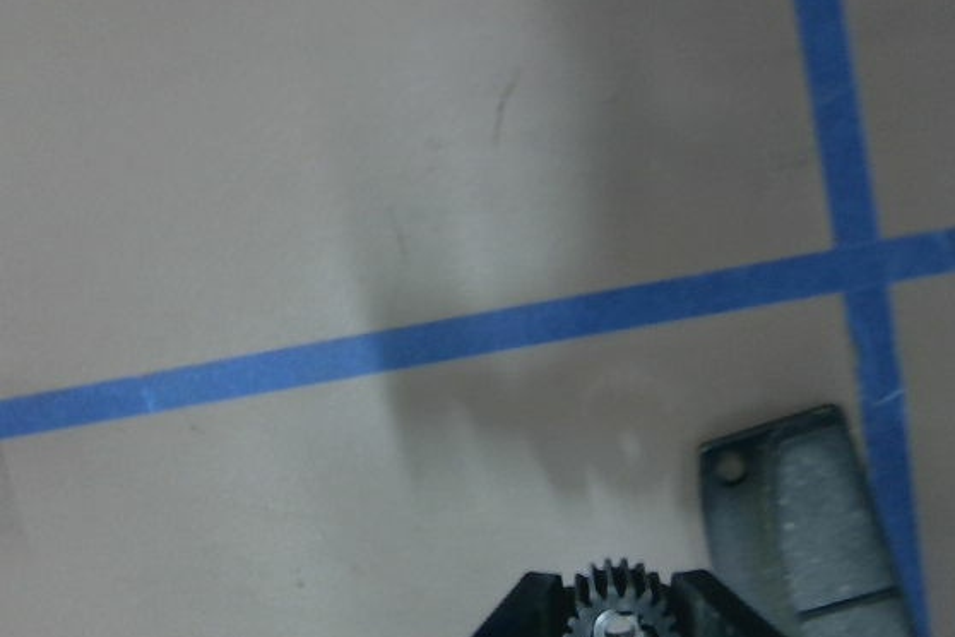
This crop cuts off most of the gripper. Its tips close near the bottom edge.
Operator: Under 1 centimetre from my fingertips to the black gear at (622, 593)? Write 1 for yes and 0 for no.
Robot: 0
